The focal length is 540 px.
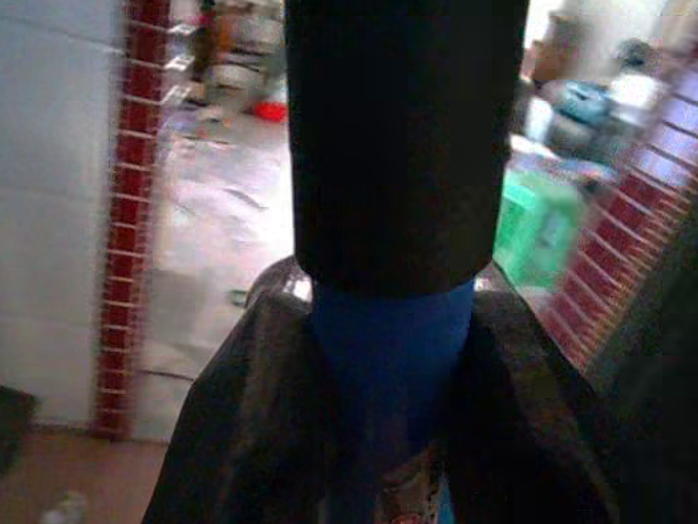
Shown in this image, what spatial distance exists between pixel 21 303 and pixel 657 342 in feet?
3.612

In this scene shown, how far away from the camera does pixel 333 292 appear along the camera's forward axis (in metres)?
0.063

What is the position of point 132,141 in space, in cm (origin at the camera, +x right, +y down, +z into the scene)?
(-29.7, -16.6, 71.7)

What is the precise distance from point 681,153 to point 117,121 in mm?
903

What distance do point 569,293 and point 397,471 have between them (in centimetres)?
114.4

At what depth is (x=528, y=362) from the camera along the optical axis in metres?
0.067

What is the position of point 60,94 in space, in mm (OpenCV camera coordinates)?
(-379, -220, 679)

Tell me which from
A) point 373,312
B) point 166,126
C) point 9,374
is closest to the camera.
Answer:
point 373,312

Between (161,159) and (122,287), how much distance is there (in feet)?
0.721

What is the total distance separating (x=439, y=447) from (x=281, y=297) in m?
0.031

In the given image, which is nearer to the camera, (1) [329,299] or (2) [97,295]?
(1) [329,299]

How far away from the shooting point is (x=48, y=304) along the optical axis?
83.1cm

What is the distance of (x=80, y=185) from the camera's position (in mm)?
744

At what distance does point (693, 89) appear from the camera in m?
0.935

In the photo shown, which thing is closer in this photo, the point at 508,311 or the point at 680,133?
the point at 508,311

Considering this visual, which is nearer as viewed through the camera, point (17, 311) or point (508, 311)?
point (508, 311)

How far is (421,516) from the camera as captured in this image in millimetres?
85

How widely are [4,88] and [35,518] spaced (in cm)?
64.2

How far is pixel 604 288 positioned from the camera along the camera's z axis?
104.2 centimetres

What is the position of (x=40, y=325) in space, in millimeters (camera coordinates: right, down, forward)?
(-498, 102, 847)

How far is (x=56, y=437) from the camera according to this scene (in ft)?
3.079

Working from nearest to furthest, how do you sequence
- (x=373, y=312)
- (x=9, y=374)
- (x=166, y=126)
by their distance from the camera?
(x=373, y=312), (x=166, y=126), (x=9, y=374)

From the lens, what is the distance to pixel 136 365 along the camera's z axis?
0.914 m
